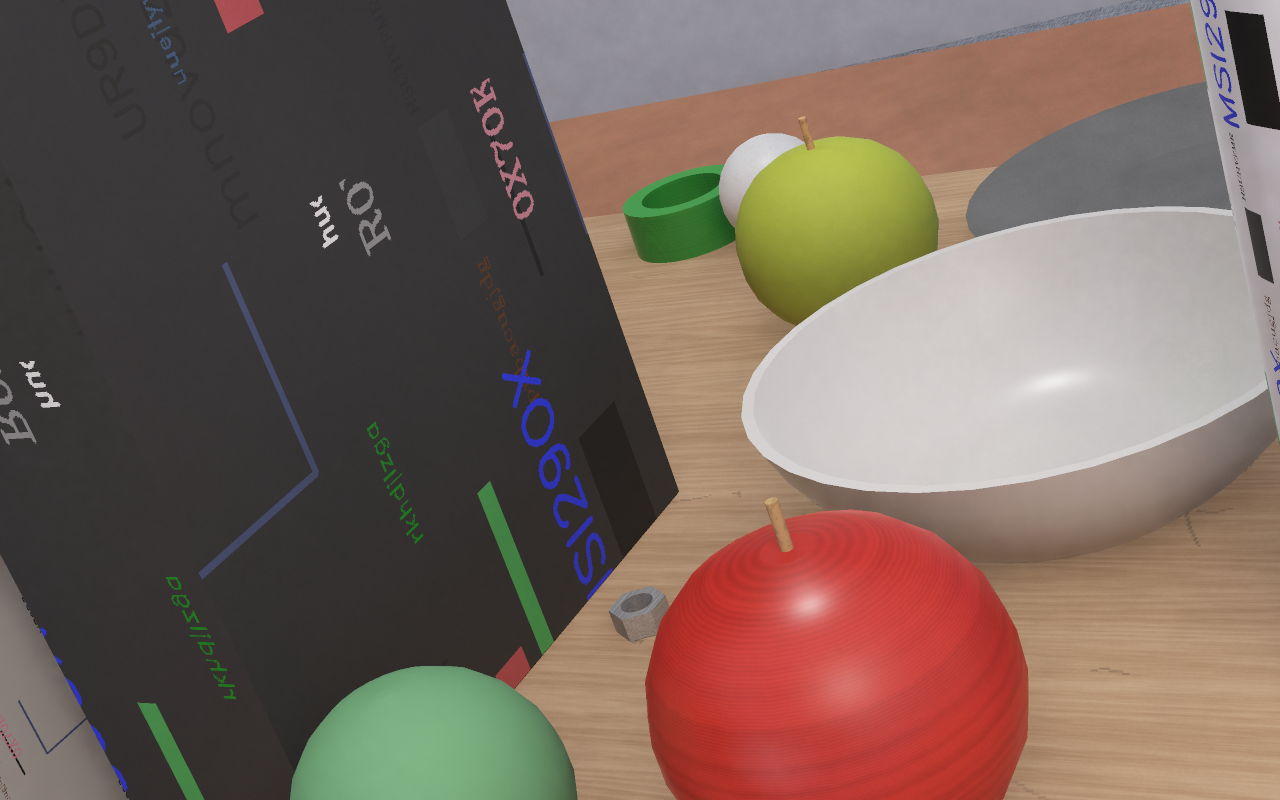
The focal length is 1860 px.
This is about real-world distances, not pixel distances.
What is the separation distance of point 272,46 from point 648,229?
1.015 ft

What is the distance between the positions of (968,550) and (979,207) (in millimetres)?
223

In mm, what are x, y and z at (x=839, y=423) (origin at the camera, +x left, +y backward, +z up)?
(-52, -480, -6)

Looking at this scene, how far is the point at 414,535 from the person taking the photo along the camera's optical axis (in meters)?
0.42

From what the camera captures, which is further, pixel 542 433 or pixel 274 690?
pixel 542 433

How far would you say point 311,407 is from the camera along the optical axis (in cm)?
39.9

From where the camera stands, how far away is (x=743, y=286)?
25.56 inches

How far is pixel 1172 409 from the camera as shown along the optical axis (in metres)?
0.47

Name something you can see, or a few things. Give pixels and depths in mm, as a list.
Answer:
- nut (639, 613): 454 mm

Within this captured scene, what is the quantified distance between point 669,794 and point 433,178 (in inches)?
6.01

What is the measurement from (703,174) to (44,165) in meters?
0.40

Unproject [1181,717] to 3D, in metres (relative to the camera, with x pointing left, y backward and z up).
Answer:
(-0.106, -0.365, -0.062)

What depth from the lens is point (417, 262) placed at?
431mm

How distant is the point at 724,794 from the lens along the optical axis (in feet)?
1.07

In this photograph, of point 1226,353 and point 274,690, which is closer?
point 274,690

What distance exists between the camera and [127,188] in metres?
0.36

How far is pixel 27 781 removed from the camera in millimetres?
422

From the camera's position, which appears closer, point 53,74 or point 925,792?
point 925,792
